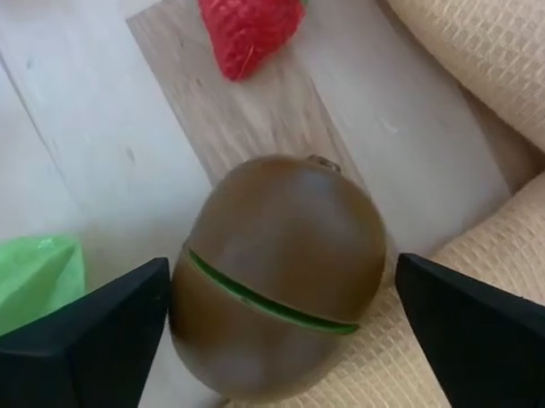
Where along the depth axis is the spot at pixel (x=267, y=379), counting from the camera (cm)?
~8.7 centimeters
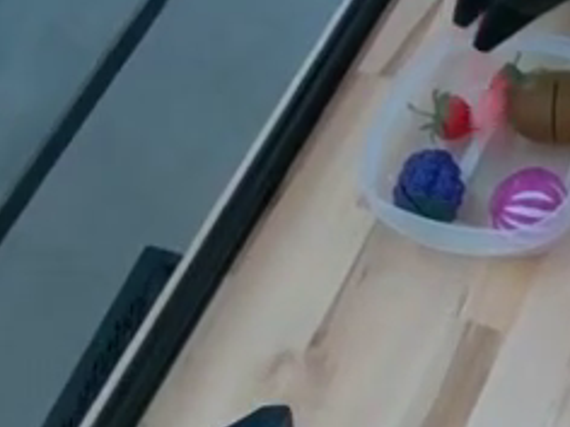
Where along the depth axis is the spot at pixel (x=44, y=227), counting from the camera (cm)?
~205.6 centimeters
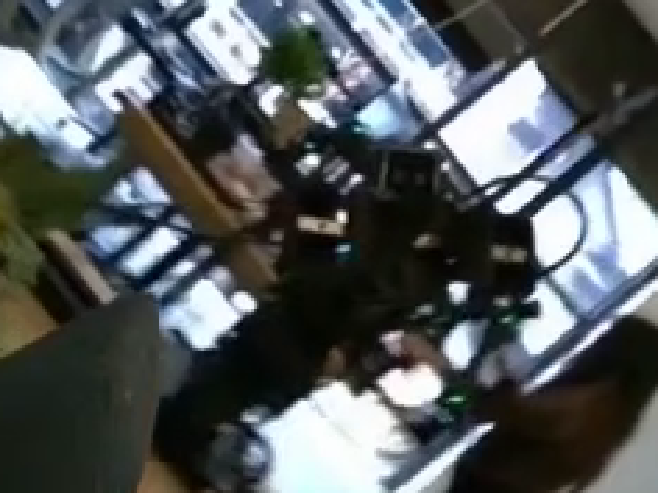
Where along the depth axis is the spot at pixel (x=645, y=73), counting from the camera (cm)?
~482.5 centimeters
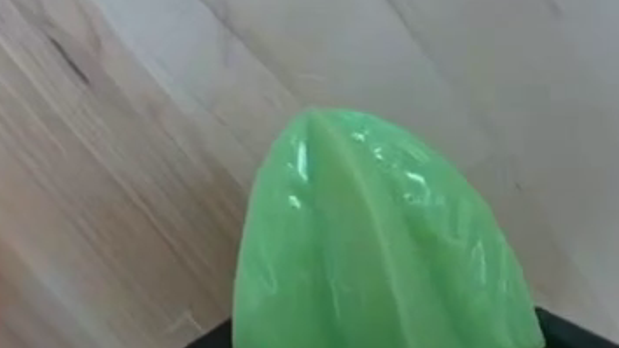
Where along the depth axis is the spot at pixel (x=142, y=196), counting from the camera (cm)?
~11.3 centimeters
